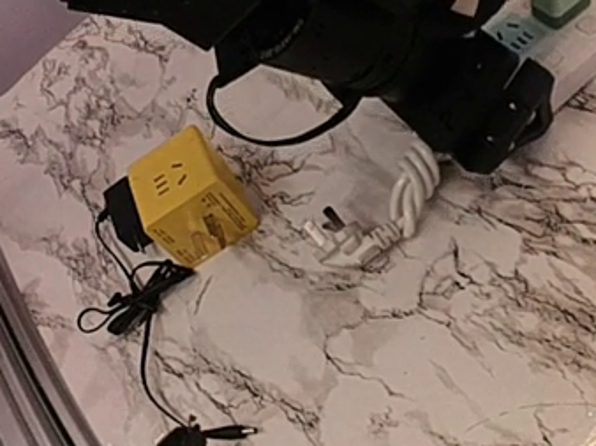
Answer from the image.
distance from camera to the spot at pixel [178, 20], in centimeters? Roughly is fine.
22cm
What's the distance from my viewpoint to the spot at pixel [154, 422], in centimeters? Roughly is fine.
37cm
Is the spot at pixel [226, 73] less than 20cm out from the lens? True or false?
false
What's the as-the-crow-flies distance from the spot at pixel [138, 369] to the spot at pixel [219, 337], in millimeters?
64mm
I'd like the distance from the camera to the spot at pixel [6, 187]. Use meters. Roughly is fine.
0.55m
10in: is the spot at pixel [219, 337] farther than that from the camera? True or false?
true
